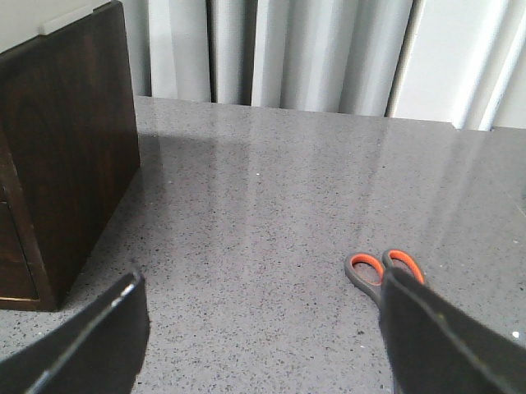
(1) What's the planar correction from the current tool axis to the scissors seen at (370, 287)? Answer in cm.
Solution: right: 10.1, then down: 15.0
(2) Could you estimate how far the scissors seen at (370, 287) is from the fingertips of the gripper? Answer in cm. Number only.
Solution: 28.7
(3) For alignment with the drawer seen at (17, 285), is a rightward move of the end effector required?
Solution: No
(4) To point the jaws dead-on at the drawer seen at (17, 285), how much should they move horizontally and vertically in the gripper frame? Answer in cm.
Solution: left: 19.5, then down: 11.4
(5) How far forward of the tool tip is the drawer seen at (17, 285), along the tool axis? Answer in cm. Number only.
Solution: 17.9
